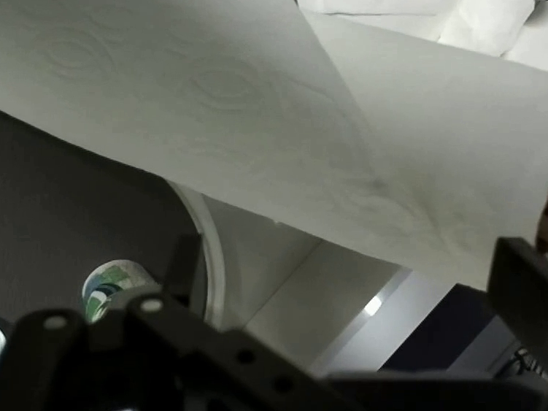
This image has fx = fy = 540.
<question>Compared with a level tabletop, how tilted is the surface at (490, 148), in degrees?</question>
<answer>71 degrees</answer>
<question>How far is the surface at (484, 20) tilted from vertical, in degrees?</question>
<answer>57 degrees</answer>
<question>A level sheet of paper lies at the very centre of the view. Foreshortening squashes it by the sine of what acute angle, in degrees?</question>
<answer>48 degrees</answer>
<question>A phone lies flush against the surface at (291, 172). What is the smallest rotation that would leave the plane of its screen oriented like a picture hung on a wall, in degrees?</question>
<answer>35 degrees</answer>
